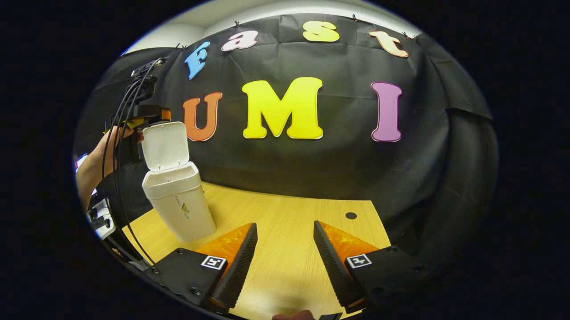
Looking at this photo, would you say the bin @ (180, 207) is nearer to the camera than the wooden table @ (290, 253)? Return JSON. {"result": true}
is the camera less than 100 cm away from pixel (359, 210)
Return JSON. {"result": true}
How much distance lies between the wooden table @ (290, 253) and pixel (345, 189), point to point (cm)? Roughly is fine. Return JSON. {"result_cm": 42}
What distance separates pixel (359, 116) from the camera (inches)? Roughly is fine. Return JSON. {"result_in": 19}
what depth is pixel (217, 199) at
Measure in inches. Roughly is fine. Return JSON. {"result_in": 27}
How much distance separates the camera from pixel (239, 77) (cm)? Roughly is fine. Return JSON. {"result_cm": 55}
